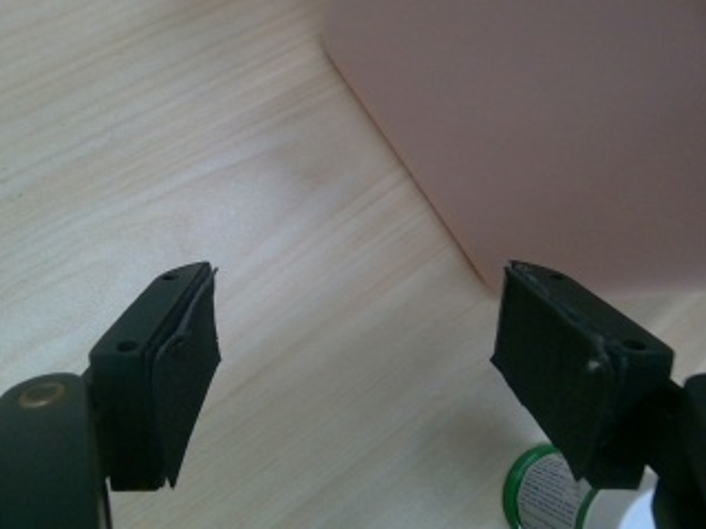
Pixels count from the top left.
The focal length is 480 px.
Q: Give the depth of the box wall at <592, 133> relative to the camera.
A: Approx. 11.2 cm.
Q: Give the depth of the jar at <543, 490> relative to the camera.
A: Approx. 17.0 cm.
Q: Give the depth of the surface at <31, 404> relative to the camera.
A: Approx. 6.0 cm.
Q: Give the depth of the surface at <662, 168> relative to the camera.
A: Approx. 10.3 cm.
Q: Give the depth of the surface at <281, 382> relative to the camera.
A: Approx. 17.0 cm.
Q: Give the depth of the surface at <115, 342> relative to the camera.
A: Approx. 6.7 cm.
